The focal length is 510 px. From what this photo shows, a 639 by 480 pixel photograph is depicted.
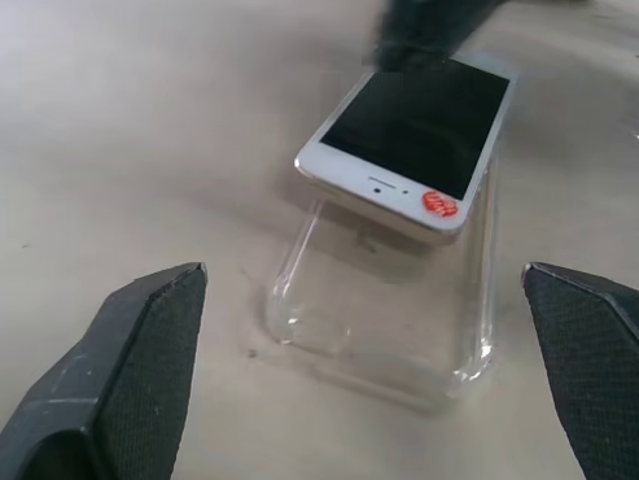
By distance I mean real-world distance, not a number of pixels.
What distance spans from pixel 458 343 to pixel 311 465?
53mm

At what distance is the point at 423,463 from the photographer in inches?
4.34

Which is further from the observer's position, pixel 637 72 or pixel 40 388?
pixel 637 72

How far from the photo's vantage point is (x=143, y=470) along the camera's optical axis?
6.6cm

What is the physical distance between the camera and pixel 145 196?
156 mm

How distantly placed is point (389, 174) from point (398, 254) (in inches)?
0.99

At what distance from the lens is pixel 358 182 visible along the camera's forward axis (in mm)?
155

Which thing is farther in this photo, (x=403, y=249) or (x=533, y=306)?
(x=403, y=249)

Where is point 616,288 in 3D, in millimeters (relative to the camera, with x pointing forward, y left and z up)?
(77, -45, -7)

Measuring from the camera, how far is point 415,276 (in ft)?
0.498

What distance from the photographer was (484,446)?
0.373 feet

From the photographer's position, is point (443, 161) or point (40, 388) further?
point (443, 161)

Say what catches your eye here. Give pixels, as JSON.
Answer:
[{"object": "clear plastic phone case", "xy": [385, 318]}, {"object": "white smartphone", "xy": [410, 138]}]

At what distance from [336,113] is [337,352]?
8.7cm

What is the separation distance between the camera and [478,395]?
12.5 centimetres

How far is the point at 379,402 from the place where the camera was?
0.398 ft

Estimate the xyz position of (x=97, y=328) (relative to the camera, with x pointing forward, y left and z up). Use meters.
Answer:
(0.068, 0.030, -0.012)

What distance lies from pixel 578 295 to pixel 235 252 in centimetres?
9.3
